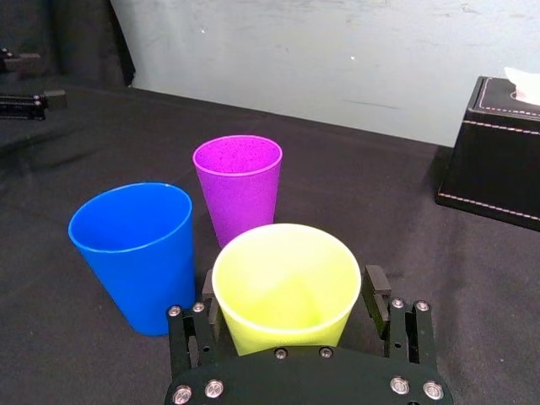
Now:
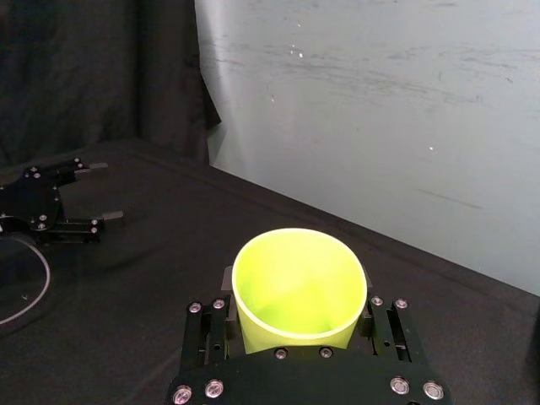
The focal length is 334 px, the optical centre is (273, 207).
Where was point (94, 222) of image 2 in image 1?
[36, 97]
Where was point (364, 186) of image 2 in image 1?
[298, 106]
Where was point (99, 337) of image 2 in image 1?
[59, 205]
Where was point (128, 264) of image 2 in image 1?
[77, 159]
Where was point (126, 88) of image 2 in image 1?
[41, 18]
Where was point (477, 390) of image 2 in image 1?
[389, 196]
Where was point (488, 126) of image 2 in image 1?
[397, 29]
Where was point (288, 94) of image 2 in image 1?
[217, 22]
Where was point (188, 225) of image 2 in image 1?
[132, 130]
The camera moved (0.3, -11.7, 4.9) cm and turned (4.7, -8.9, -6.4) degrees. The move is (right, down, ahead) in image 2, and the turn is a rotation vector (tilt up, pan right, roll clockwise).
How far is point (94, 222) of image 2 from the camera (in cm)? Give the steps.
Same point in image 1: (36, 97)
Lens distortion: small
Without the rotation = (36, 97) rotated by (-4.7, 8.9, 6.4) degrees = (122, 115)
Disparity in y = 115 − 222 = -107 px
Pixels from centre = 115 − 207 = -92 px
Depth = (focal length × move down − pixels from centre × move ahead) / disparity = (334 × (-11.7) − (-92) × 4.9) / (-107) = (-3907.8 − (-450.8)) / (-107) = -3457 / (-107) = 32.3 cm
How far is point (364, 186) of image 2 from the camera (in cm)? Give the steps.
Same point in image 1: (298, 106)
Lens distortion: small
Without the rotation = (298, 106) rotated by (-4.7, 8.9, 6.4) degrees = (360, 139)
Disparity in y = 139 − 186 = -47 px
Pixels from centre = 139 − 207 = -68 px
Depth = (focal length × move down − pixels from centre × move ahead) / disparity = (334 × (-11.7) − (-68) × 4.9) / (-47) = (-3907.8 − (-333.2)) / (-47) = -3574.6 / (-47) = 76.1 cm
